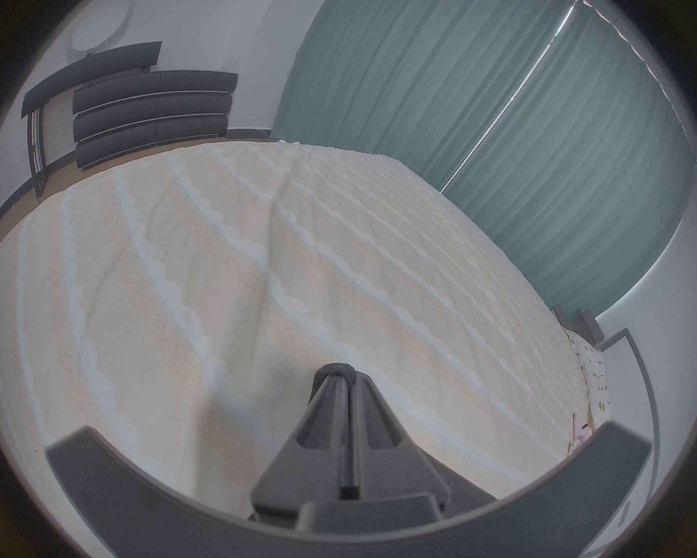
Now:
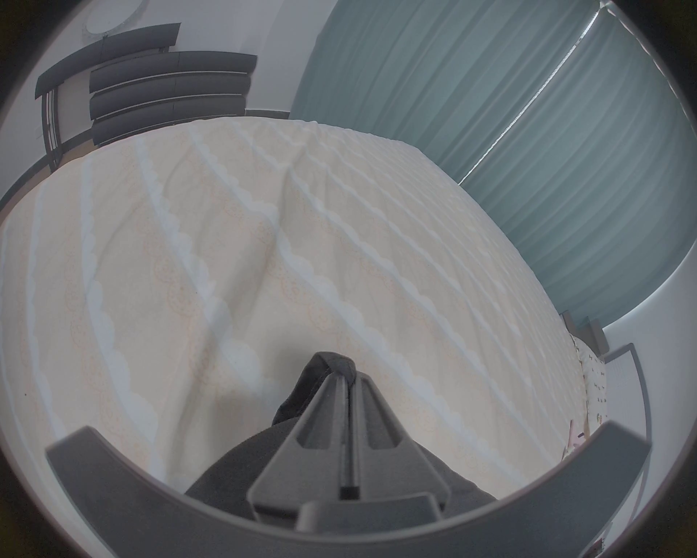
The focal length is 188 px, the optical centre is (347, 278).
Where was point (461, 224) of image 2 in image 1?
[448, 237]
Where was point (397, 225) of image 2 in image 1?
[387, 249]
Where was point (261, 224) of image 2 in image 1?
[250, 266]
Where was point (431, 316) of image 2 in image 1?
[428, 342]
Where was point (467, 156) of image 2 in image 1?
[448, 164]
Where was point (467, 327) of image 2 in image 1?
[463, 346]
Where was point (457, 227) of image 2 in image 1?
[445, 241]
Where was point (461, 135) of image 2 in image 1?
[441, 144]
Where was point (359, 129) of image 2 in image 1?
[341, 144]
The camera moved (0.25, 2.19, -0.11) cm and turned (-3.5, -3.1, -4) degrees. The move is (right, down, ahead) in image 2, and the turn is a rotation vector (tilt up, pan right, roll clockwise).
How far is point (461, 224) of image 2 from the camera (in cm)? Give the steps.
In image 1: (448, 237)
Lens distortion: too large to triangulate
Depth by eye ≈ 41.1 cm
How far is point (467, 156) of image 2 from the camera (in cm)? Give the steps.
In image 1: (448, 164)
Lens distortion: too large to triangulate
Depth by eye ≈ 94.2 cm
